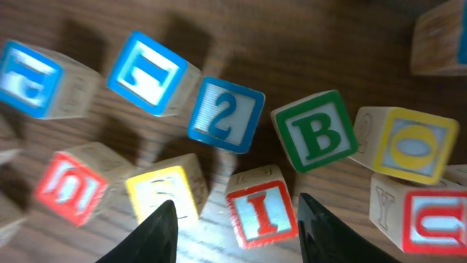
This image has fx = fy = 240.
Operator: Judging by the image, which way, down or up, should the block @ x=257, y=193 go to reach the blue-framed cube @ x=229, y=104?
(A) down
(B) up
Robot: B
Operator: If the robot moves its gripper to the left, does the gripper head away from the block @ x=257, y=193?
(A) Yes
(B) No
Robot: A
